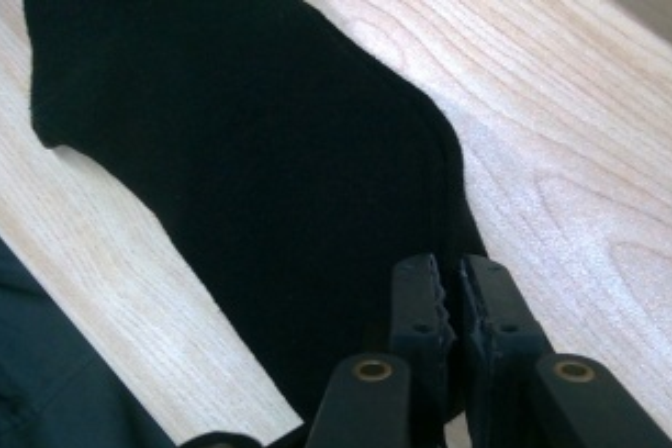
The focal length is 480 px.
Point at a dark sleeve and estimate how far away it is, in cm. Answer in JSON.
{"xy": [7, 407], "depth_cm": 19.6}
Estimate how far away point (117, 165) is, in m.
0.16
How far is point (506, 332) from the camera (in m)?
0.07
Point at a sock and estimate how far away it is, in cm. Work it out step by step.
Pixel: (269, 163)
Edge pixels: (160, 219), (349, 39)
Size in the image = sqrt((349 - 160)^2 + (219 - 39)^2) = 261 px
True size ≈ 8.1 cm
Distance from the camera = focal length * true size / size in the image = 480 * 8.1 / 261 = 14.9 cm
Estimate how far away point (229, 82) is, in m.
0.15
